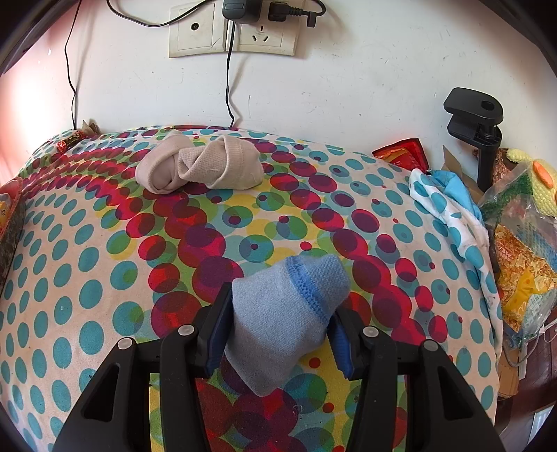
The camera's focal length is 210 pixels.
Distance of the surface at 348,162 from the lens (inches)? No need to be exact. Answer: The camera is 10 inches from the surface at 348,162.
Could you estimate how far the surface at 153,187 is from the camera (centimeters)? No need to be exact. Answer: Around 15 centimeters.
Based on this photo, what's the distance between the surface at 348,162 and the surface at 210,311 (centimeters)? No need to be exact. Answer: 23 centimeters
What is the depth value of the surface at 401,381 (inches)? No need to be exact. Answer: Somewhere near 4 inches.
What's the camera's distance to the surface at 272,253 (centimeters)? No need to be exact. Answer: I'd estimate 15 centimeters.
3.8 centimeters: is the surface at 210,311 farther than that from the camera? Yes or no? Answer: Yes.
